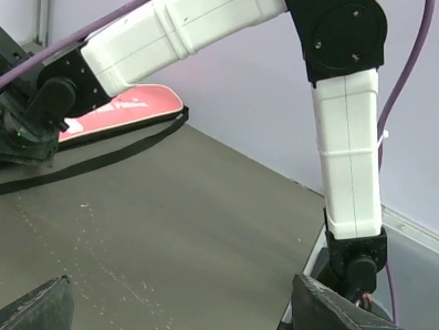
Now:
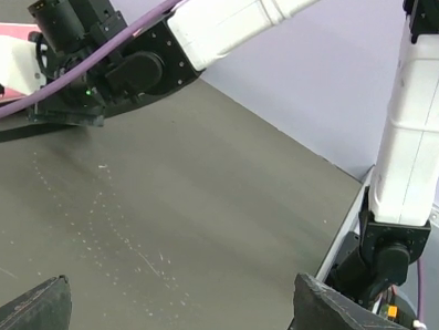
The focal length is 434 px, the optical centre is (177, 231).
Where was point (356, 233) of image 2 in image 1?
[327, 249]
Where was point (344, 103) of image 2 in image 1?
[307, 129]
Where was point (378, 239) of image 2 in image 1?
[344, 254]
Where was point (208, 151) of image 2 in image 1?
[183, 183]
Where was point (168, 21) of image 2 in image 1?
moved
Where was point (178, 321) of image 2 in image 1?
out of view
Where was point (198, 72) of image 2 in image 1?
moved
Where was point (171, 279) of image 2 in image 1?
[156, 305]
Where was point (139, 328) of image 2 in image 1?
out of view
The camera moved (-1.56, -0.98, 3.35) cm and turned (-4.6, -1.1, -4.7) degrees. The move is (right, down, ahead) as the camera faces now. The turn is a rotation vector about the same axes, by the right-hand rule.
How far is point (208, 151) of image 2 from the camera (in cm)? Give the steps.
In image 1: (183, 183)
Lens distortion: small
Corrected for the turn = (183, 183) rotated by (4.6, 1.1, 4.7) degrees = (197, 148)
Disparity in x = 197 - 208 = -11 px
Pixels from centre = 197 - 177 = 20 px
Depth = (focal length × move right - pixels from centre × move ahead) / disparity = (434 × (-1.56) - 20 × 3.35) / (-11) = (-677.04 - 67) / (-11) = -744.04 / (-11) = 67.6 cm
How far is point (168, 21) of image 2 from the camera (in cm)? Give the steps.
In image 1: it moved, so can't triangulate
Estimated depth ≈ 36.8 cm
